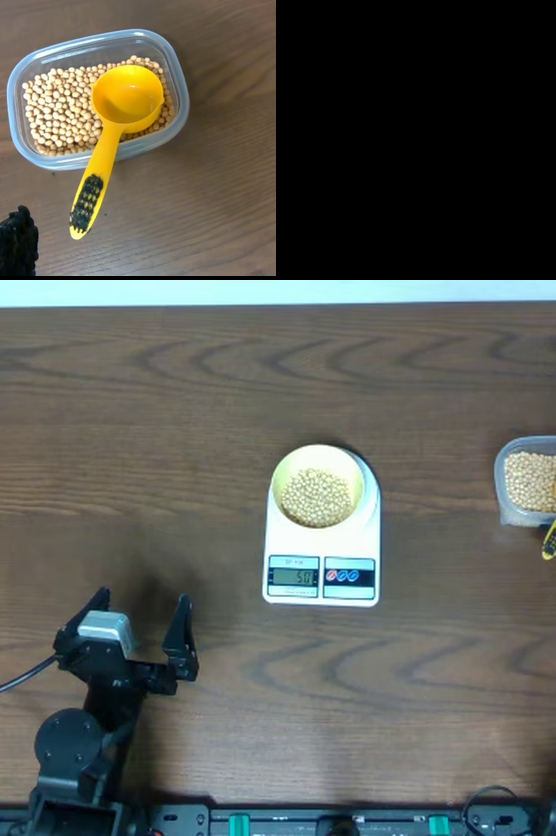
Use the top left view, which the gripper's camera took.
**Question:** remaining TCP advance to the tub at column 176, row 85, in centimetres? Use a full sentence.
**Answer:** Only counting the approach direction, the tub at column 176, row 85 is forward of the fingertip plane by 15.6 centimetres.

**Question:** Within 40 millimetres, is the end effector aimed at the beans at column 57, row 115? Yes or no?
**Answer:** No

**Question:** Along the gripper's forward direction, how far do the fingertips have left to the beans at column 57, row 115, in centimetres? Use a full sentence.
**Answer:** Projected onto the approach axis, the distance from the fingertips to the beans at column 57, row 115 comes to 15.2 centimetres.

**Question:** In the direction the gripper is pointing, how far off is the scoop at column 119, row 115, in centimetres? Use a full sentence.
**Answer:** The along-axis distance from the fingertips to the scoop at column 119, row 115 works out to 14.9 centimetres.

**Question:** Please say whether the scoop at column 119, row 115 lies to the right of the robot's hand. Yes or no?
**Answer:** No

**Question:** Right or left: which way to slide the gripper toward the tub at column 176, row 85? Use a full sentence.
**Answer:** Aligning the TCP with the tub at column 176, row 85 requires a shift to the right.

